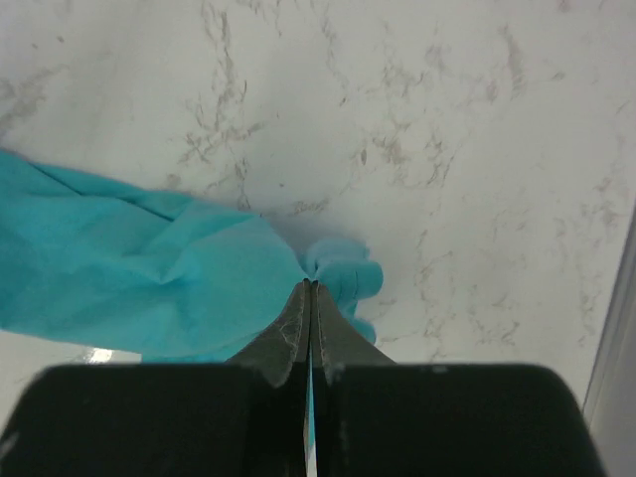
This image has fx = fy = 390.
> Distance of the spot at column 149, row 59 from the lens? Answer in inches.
~13.8 in
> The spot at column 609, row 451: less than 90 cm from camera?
yes
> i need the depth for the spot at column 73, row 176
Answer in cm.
~33.5 cm
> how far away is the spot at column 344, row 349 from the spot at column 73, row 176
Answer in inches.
~13.4 in
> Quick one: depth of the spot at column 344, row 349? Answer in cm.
~8.5 cm
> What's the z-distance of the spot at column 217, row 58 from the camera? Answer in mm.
~355 mm
